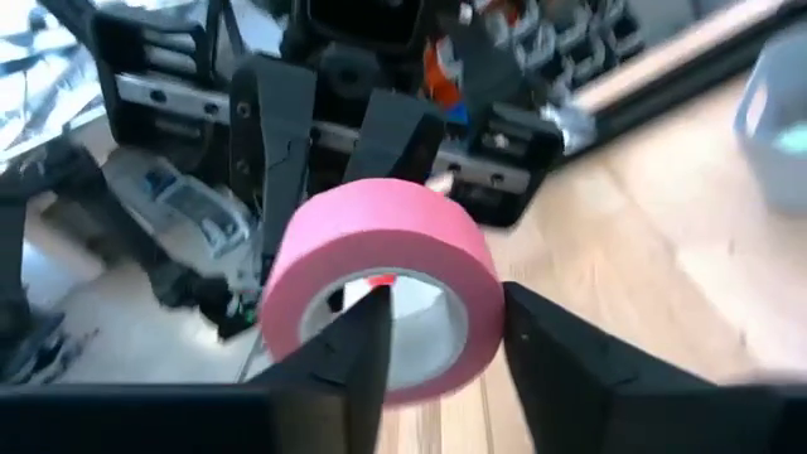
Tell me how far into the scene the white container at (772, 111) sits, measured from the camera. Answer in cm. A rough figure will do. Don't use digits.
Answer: thirty-four centimetres
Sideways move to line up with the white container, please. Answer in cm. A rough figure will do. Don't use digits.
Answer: thirty centimetres right
